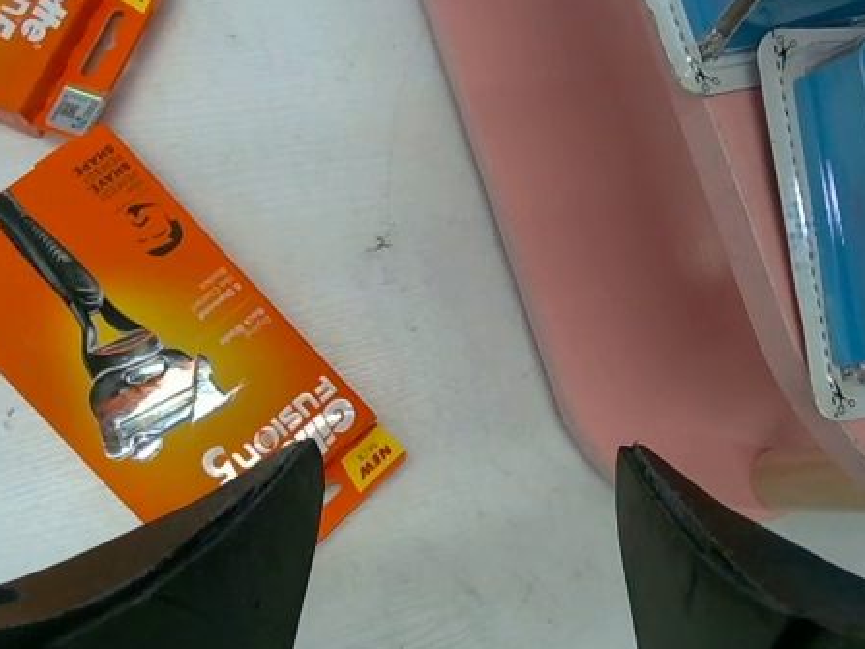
**Question:** Would the pink tier have to move leftward in the picture to reach its centre?
(a) no
(b) yes
**Answer:** (b)

**Question:** If the orange pack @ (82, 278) must leave the photo by the nearest side, which way does it travel, right or left?
(a) left
(b) right
**Answer:** (a)

**Question:** If the pink tier's image x-coordinate (increasing rightward) were mistakenly reported using the orange pack's, would the value be too large or too small?
(a) too small
(b) too large
**Answer:** (a)

